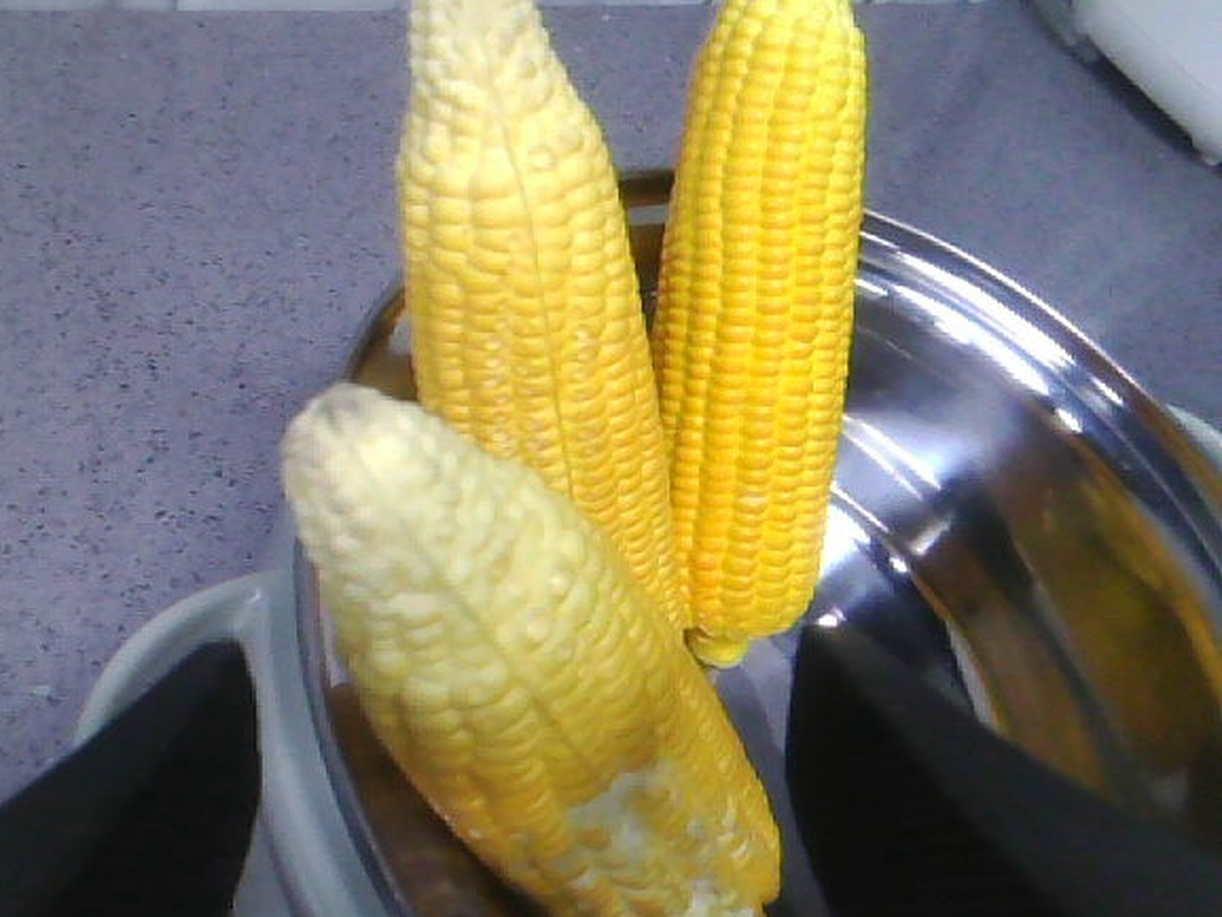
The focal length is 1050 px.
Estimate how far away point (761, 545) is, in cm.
24.6
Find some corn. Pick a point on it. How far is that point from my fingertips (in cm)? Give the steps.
Where the fingertips would meet: pixel (522, 705), depth ≈ 12.0 cm
Corn: pixel (524, 676), depth ≈ 13.9 cm
Forward = object depth - fingertip depth = 13.9 - 12.0 = 1.9 cm
Right of the fingertips ≈ 0.0 cm
Down from the fingertips ≈ 0.1 cm
Distance = √(forward² + right² + down²) = √(1.9² + 0.0² + 0.1²) = 1.9 cm
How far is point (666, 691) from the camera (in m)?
0.17
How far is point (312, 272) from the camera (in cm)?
40.5
